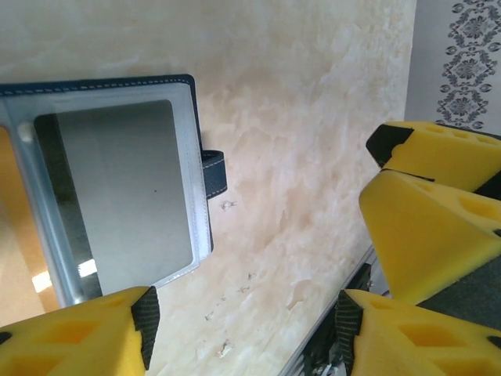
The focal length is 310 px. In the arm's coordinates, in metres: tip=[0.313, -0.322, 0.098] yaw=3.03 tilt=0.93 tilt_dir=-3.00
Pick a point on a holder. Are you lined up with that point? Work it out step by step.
Holder: pixel (110, 189)
Spot straight below the gripper: (122, 243)
Error right in the picture ≈ -0.003 m
Error up in the picture ≈ 0.025 m
Picture right, in the arm's axes = (cos(yaw), sin(yaw)) = (cos(3.03), sin(3.03)) = (-0.994, 0.111)
Picture up, in the arm's axes = (-sin(yaw), cos(yaw)) = (-0.111, -0.994)
Move = error right × picture right + error up × picture up = -0.003 × (-0.994, 0.111) + 0.025 × (-0.111, -0.994) = (0.000, -0.025) m
Target = tip + move = (0.313, -0.322) + (0.000, -0.025) = (0.313, -0.347) m
Distance to move = √(0.000² + (-0.025)²) = 0.025 m
Lined up (within 0.02 m)? 0.025 ≥ 0.02, so no
